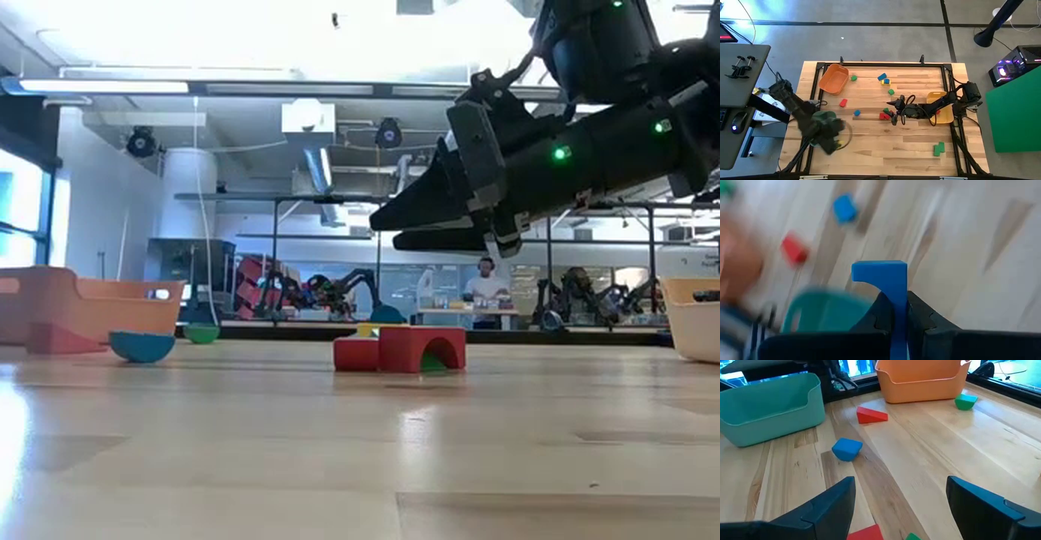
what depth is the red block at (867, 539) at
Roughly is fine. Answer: 7 inches, roughly.
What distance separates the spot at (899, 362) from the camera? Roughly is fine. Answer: It's 19 inches away.
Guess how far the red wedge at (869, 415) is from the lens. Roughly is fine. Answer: The red wedge at (869, 415) sits about 15 inches away.
